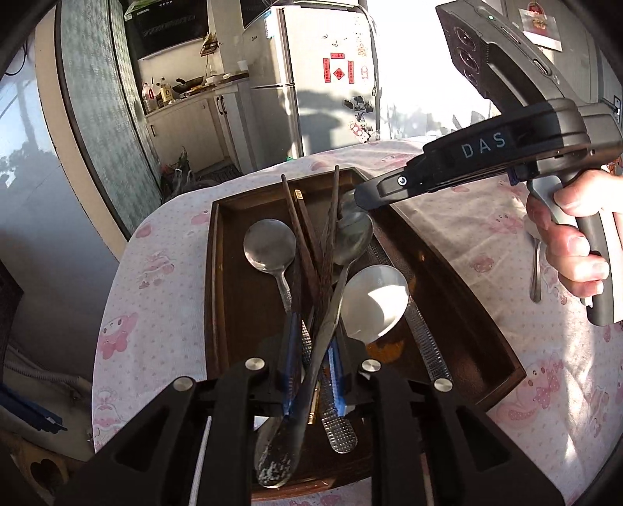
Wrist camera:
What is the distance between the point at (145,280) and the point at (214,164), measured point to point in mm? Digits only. 1927
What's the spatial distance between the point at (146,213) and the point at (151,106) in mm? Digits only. 1140
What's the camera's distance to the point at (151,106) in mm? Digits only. 1309
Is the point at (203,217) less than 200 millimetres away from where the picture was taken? No.
